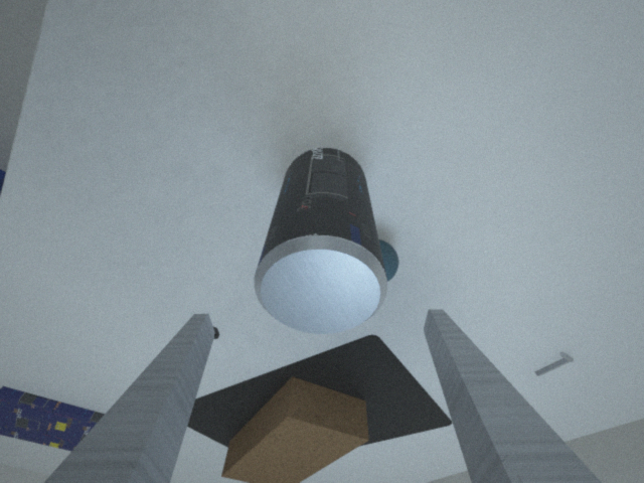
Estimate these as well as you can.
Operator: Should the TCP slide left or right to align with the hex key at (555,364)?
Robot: right
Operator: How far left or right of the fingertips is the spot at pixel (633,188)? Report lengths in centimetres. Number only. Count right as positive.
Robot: +24.9
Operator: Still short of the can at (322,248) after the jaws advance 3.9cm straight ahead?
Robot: no
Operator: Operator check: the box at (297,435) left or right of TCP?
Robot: left
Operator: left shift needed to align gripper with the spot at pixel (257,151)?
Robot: yes
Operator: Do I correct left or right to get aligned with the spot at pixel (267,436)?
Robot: left
